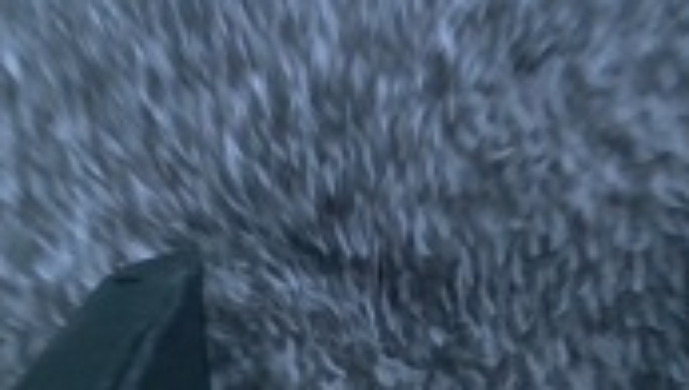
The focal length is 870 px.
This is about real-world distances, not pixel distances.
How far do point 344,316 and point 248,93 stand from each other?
0.131ft

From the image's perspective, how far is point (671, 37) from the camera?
13.6 cm

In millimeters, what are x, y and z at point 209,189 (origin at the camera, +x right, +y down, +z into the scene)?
(-18, -1, 117)

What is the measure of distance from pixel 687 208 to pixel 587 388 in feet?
0.106

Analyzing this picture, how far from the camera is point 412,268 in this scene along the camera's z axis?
0.108 m

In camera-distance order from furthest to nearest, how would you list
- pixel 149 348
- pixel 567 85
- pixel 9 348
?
1. pixel 567 85
2. pixel 9 348
3. pixel 149 348

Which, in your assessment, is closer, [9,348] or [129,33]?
[9,348]

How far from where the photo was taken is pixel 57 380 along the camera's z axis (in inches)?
2.85

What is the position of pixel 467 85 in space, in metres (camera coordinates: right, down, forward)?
(0.018, -0.016, 0.129)

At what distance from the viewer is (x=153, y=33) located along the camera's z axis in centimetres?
13.6

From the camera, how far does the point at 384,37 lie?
13.5cm

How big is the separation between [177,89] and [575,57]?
60 millimetres

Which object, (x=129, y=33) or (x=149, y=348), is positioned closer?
(x=149, y=348)

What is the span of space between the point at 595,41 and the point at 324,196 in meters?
0.053

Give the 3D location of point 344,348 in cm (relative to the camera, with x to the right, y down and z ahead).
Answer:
(0.0, 1.8, 10.1)

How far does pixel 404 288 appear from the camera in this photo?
0.350 ft

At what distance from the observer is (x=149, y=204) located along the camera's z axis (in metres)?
0.115

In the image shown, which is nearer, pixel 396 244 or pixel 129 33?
pixel 396 244

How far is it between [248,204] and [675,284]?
0.056m

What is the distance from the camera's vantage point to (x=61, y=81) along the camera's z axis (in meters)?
0.129

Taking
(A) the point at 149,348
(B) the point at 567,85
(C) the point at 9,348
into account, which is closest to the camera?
(A) the point at 149,348

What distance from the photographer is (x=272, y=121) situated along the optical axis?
12.4cm
